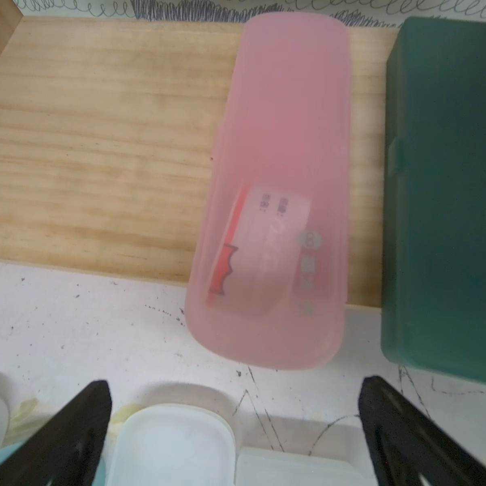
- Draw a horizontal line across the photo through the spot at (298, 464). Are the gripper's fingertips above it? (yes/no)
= yes
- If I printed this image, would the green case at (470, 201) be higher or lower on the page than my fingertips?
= higher
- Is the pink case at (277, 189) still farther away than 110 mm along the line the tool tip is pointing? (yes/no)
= no
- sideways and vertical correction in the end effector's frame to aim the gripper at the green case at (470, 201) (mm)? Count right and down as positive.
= +113, -44
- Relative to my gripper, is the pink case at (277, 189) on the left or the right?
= right
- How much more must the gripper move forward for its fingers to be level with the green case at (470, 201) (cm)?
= 6.2
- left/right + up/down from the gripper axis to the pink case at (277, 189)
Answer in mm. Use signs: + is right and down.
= +23, -45
